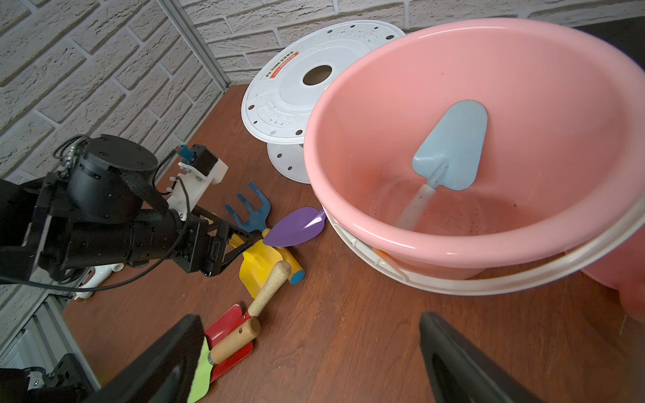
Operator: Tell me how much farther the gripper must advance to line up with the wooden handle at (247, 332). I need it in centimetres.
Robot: ~12.4 cm
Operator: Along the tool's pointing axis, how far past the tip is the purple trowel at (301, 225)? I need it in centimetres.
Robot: ~25.1 cm
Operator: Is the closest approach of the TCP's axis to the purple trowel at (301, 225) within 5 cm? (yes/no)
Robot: no
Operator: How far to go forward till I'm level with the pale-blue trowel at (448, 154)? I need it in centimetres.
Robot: ~19.2 cm
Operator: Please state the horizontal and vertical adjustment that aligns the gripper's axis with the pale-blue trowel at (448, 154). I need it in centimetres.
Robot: 15.7 cm right, 1.3 cm up
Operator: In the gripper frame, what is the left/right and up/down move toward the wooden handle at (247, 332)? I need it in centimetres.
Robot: 8.3 cm left, 18.5 cm down
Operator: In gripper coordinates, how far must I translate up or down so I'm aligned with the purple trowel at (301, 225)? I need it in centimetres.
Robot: 11.7 cm down
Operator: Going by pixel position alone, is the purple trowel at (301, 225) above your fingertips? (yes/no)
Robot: yes
